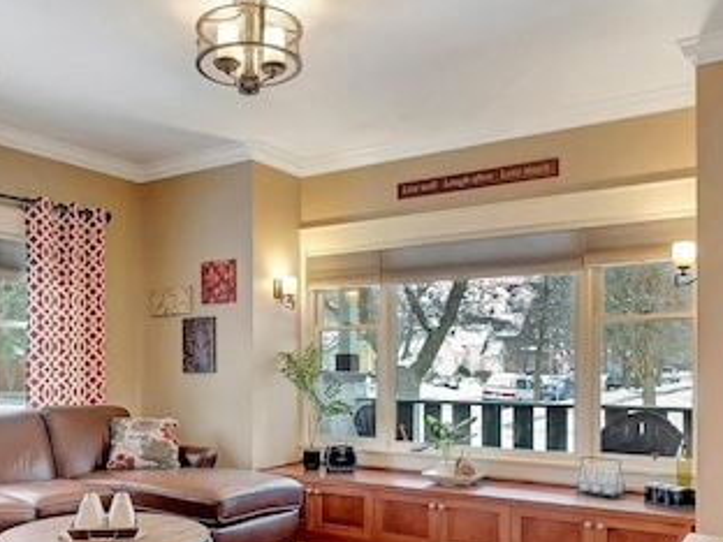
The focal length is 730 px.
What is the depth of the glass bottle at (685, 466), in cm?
413.7
